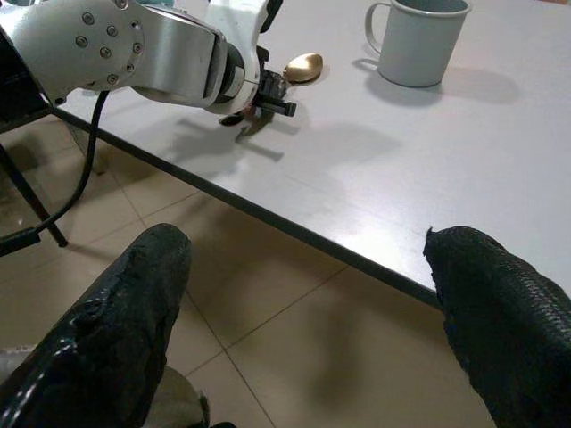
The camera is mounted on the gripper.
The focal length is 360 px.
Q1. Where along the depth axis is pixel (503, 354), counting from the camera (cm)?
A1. 6.7 cm.

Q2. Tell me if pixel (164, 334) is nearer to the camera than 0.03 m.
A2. No.

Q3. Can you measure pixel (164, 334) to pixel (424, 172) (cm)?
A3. 27.4 cm.

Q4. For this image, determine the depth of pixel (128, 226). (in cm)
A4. 110.5 cm.

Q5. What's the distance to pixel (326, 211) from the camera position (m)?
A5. 0.274 m.

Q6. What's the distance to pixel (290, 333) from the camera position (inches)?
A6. 34.8 in.

